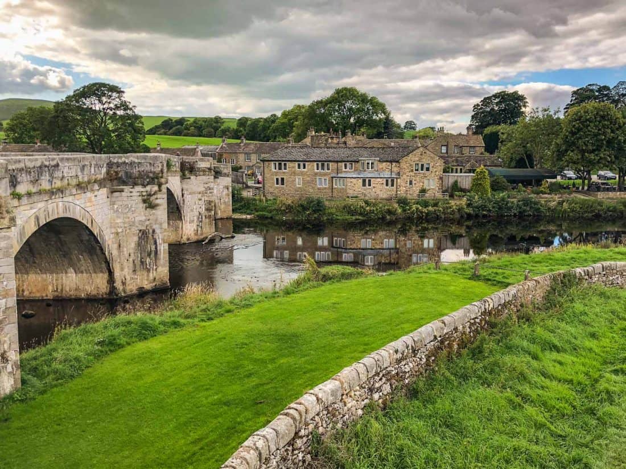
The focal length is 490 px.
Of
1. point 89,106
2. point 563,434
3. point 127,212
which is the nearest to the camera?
point 563,434

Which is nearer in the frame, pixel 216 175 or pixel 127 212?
pixel 127 212

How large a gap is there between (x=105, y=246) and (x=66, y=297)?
9.72 feet

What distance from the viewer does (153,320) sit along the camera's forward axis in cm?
1406

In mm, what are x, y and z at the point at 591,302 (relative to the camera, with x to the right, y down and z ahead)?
(7659, 1862, 13461)

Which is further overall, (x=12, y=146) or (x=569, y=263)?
(x=12, y=146)

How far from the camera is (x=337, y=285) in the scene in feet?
61.3

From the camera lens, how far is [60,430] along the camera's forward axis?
8547mm

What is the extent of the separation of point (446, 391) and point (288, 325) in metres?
5.51

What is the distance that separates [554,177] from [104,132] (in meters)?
52.2

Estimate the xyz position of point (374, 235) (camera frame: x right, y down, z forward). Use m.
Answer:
(4.78, 0.04, 38.25)

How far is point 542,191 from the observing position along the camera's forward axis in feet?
169

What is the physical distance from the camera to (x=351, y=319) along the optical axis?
13.3m

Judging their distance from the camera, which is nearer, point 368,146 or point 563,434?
point 563,434

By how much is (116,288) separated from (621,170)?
54385mm

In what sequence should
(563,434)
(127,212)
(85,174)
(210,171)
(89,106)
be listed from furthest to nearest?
(89,106) > (210,171) > (127,212) > (85,174) > (563,434)

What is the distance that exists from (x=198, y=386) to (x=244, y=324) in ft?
12.3

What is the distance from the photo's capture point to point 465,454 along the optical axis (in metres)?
6.69

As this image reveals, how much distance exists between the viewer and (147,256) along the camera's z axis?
21203 mm

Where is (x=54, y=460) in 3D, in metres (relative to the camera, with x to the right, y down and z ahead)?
(-4.05, 3.55, 7.67)

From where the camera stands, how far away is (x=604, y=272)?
15.4m

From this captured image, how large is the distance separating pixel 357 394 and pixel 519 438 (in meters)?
2.47

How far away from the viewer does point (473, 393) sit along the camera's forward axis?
8242 millimetres
